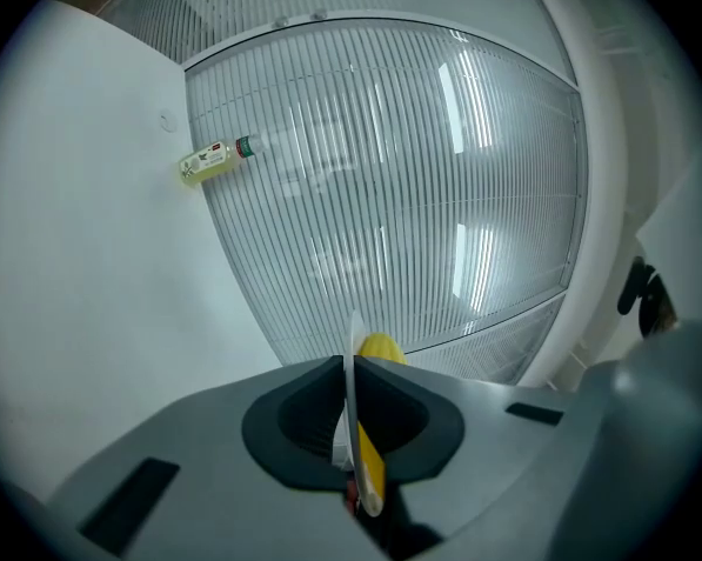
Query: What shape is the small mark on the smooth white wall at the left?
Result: It is roughly round.
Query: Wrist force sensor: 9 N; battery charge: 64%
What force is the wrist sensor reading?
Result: The wrist force sensor reads 9 N.
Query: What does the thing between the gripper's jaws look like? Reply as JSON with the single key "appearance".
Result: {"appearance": "a thin, pale, upright strip with something yellow beside it"}
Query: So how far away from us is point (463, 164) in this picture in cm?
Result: About 38.4 centimetres
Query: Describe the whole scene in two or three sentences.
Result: A wrist or hand-held camera looks past a grey gripper into a pale, brightly lit space with a ribbed, shiny surface and a smooth white wall. A bottle of yellowish liquid lies near the wall, and something yellow shows by the gripper's jaws. Bright lights reflect off the ribbed surface.
